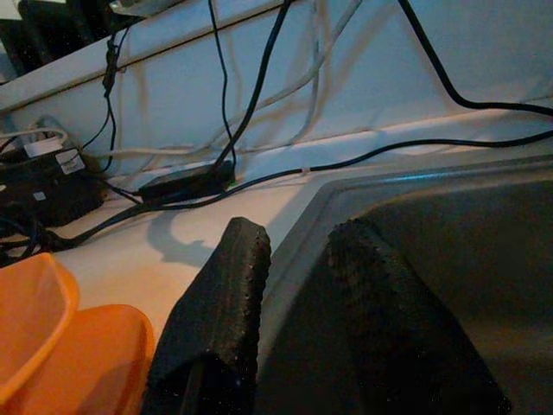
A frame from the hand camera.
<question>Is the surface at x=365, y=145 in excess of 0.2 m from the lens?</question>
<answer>yes</answer>
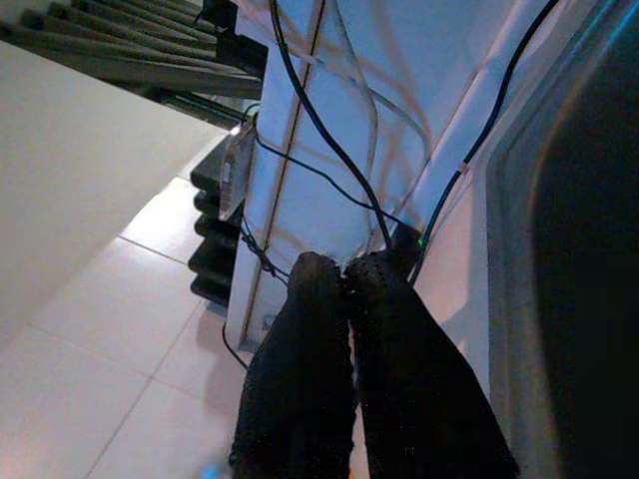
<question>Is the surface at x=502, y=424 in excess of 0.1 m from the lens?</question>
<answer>yes</answer>
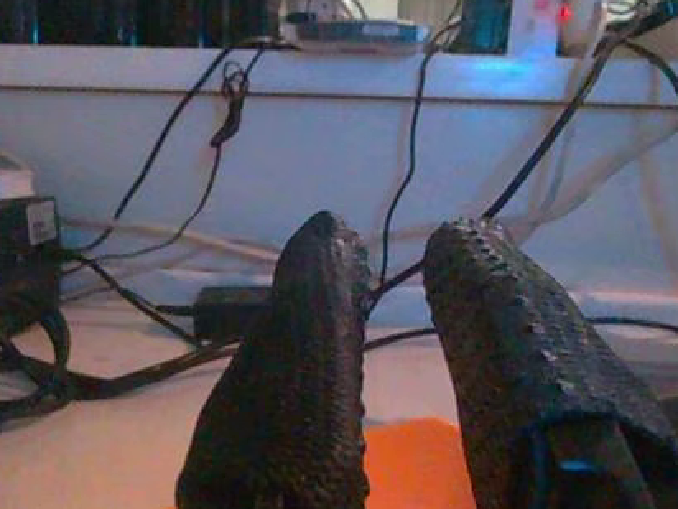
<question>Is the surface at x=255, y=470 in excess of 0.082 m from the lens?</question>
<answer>no</answer>
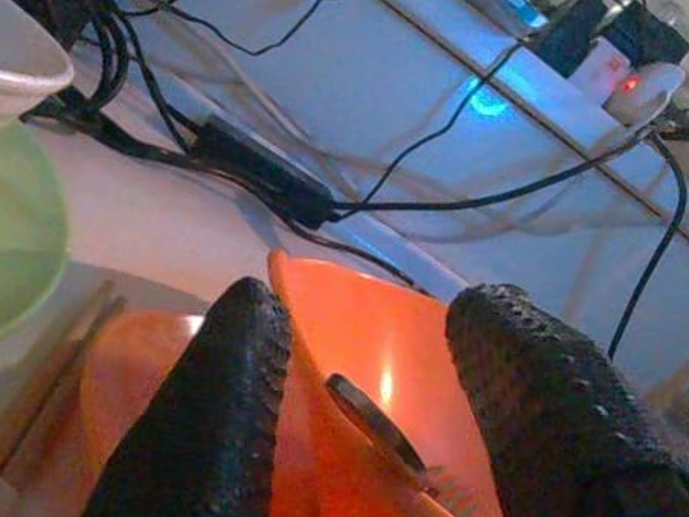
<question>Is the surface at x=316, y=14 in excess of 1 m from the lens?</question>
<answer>no</answer>
